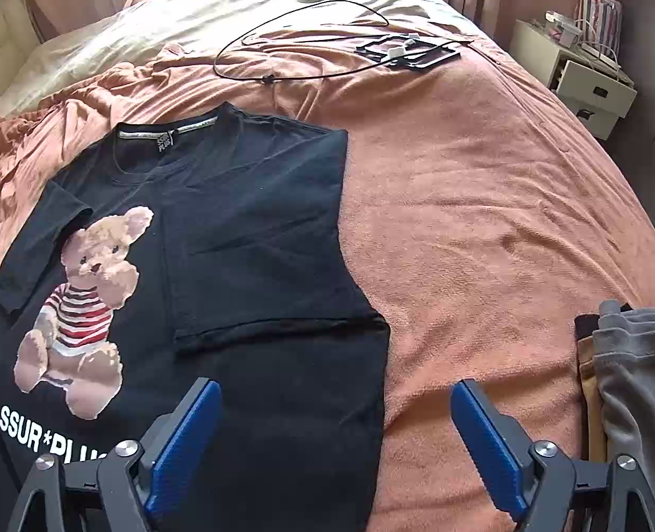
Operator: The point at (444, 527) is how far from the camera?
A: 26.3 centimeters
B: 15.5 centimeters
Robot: B: 15.5 centimeters
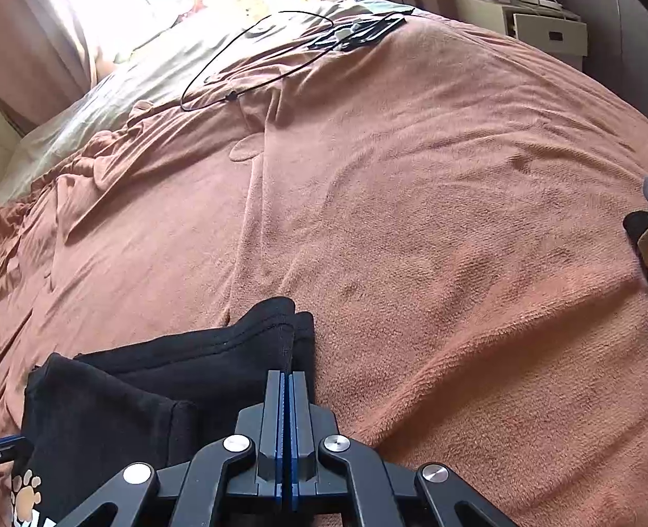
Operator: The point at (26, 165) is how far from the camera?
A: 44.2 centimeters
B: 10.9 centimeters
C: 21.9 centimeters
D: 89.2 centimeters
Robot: D: 89.2 centimeters
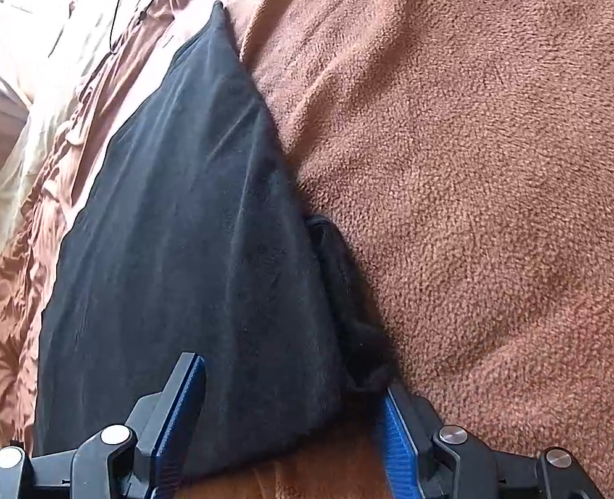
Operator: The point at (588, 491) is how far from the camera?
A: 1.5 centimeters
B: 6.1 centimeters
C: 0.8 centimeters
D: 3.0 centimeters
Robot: B: 6.1 centimeters
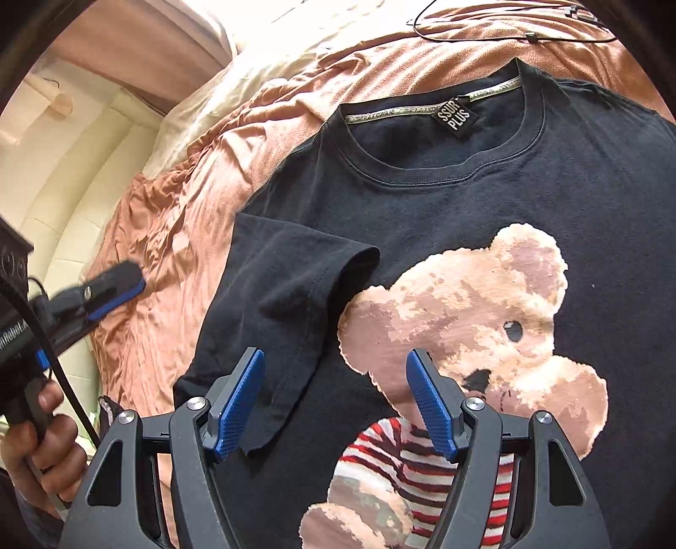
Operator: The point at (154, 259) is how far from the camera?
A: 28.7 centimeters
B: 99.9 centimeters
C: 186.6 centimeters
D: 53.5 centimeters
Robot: D: 53.5 centimeters
